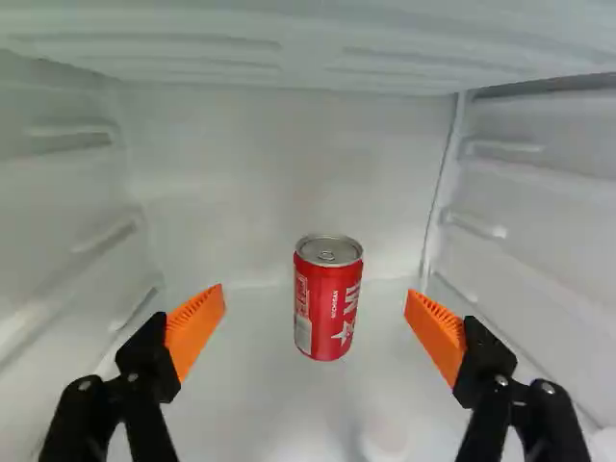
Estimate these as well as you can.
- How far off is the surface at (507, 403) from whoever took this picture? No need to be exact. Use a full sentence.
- The distance between the lens and the surface at (507, 403) is 9 cm.
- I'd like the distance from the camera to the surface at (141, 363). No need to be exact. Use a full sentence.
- Relative to the camera, the surface at (141, 363) sits at a depth of 10 cm.
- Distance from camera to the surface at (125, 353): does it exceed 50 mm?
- Yes.
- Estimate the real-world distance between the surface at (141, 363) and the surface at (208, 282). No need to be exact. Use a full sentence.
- The distance separating the surface at (141, 363) and the surface at (208, 282) is roughly 23 cm.
